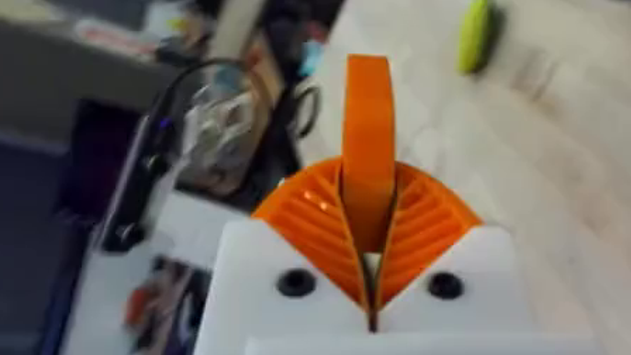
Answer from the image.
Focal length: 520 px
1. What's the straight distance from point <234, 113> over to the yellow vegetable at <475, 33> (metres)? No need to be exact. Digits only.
1.10
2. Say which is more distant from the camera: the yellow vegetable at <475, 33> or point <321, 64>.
point <321, 64>
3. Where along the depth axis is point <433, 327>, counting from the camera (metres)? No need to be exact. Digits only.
0.12
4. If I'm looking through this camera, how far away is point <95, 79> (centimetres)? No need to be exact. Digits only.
301
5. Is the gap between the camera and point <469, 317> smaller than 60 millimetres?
Nope.
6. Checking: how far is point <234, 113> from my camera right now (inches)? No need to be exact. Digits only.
61
